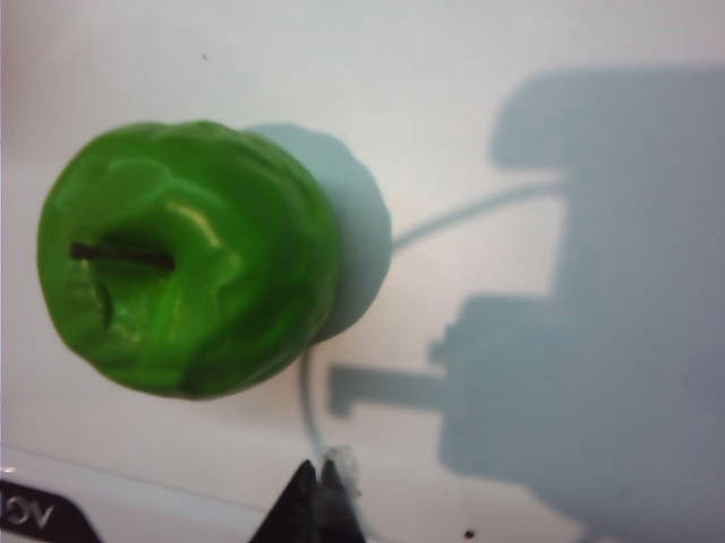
[request] Determine whether the green apple is wider than 16 centimetres.
[reply] no
[request] Depth to the green apple, please. Round it. Write numbers in words.
[reply] twelve centimetres
